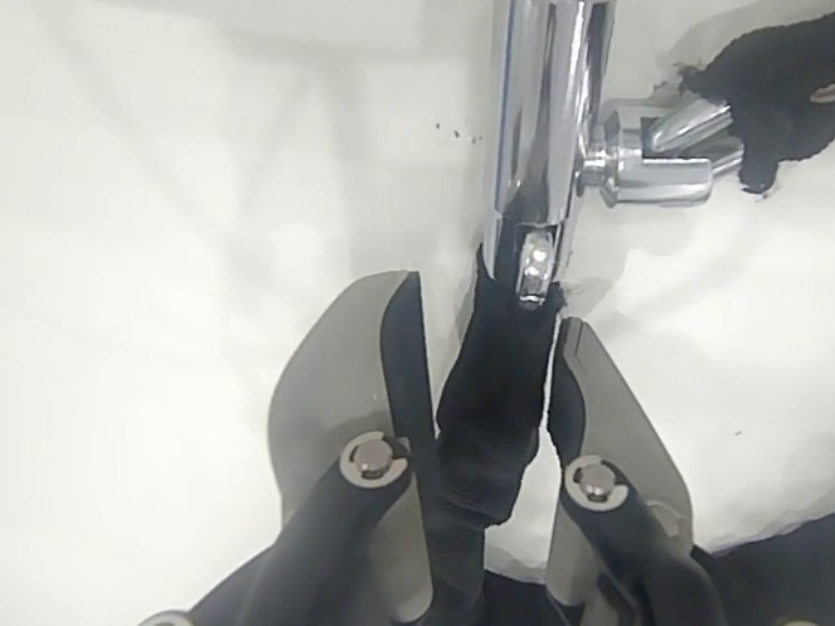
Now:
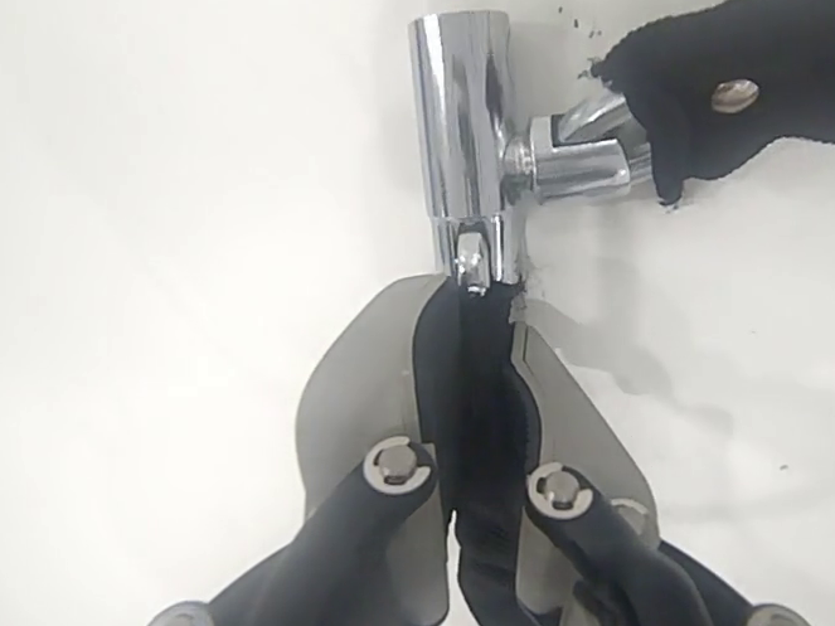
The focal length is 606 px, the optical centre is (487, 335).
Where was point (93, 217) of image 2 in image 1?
[55, 378]
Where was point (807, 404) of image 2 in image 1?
[746, 383]
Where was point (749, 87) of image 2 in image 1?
moved
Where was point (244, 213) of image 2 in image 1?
[199, 346]
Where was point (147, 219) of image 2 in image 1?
[109, 369]
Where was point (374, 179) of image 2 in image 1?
[311, 294]
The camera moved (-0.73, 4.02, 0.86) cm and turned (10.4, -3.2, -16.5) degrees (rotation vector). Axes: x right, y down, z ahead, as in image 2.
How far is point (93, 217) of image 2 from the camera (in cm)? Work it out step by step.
Match in image 1: (55, 378)
Lens distortion: too large to triangulate
Depth by eye ~ 15.9 cm
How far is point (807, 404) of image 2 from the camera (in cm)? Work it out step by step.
Match in image 1: (746, 383)
Lens distortion: small
Without the rotation = (746, 383) rotated by (-10.4, 3.2, 16.5) degrees = (756, 581)
Shift in y = 581 - 404 = 177 px
Pixels from centre = 581 - 335 = 246 px
Depth = (focal length * move down - pixels from centre * move ahead) / shift = (606 * 4.02 - 246 * 0.86) / 177 = (2436.12 - 211.56) / 177 = 2224.56 / 177 = 12.6 cm
